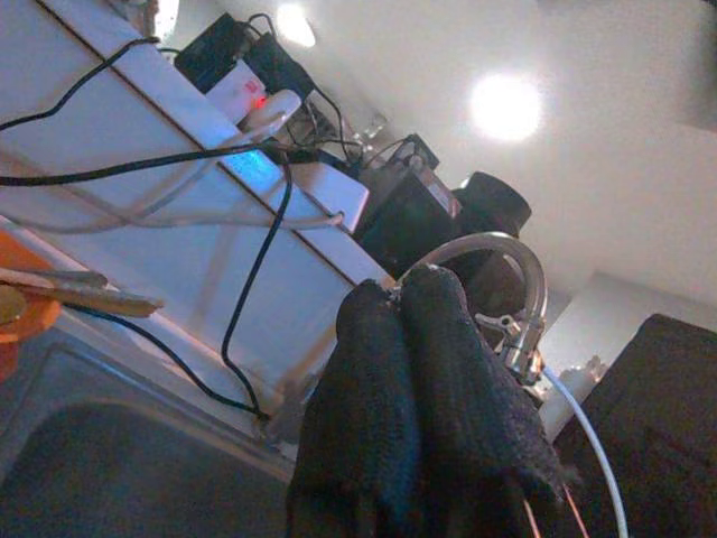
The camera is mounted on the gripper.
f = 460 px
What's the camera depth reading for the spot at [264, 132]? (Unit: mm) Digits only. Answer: 458
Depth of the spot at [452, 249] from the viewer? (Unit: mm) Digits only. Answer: 489
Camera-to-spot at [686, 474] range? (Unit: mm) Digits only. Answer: 513
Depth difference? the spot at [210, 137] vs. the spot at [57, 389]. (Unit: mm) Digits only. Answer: 99
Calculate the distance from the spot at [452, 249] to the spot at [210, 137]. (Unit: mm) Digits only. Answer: 269
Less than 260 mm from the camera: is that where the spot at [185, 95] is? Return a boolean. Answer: False
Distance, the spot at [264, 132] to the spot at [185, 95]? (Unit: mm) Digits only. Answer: 81
